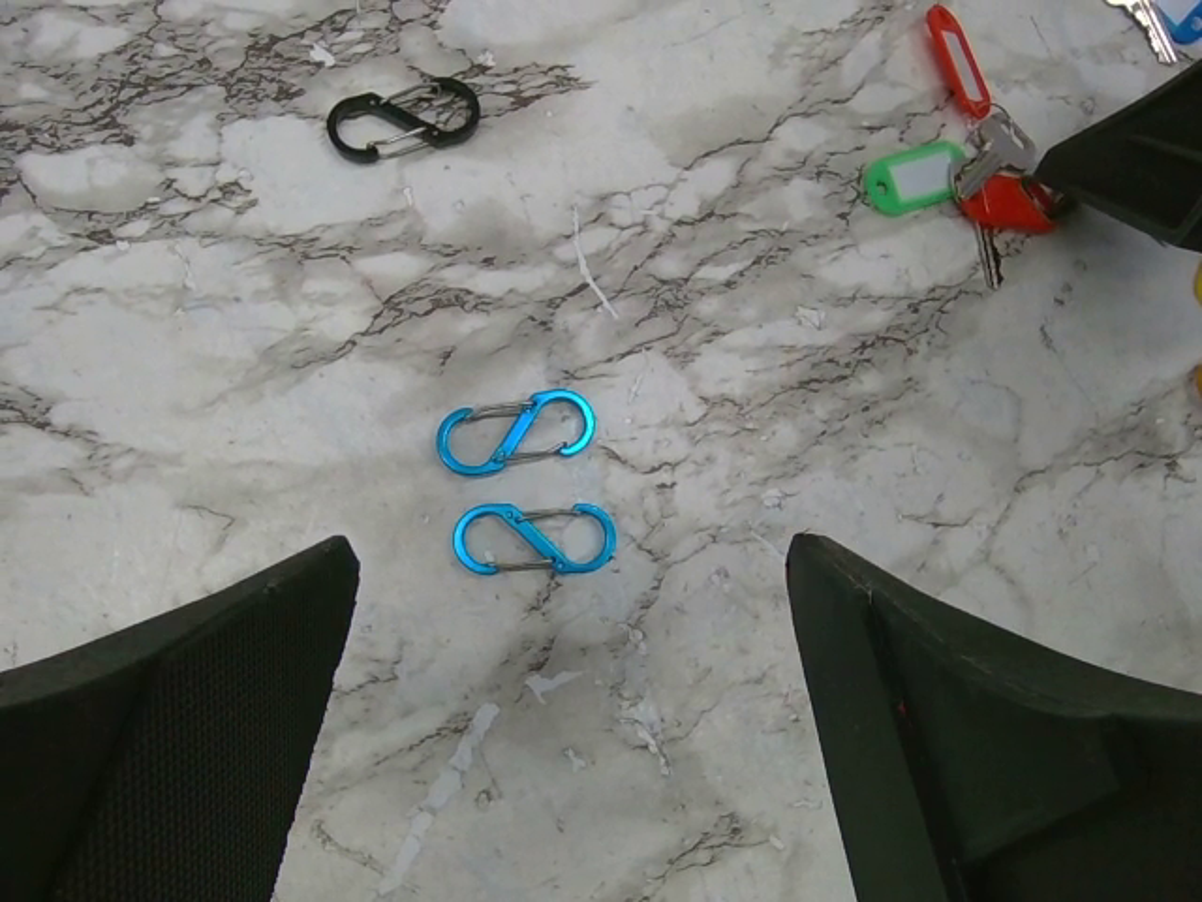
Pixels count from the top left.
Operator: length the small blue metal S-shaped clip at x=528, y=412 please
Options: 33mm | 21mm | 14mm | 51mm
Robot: 51mm
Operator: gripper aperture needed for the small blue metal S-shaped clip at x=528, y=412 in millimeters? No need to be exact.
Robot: 19mm
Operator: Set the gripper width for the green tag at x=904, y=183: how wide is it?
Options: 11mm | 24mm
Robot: 24mm
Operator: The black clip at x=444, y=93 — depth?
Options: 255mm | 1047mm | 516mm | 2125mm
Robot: 255mm
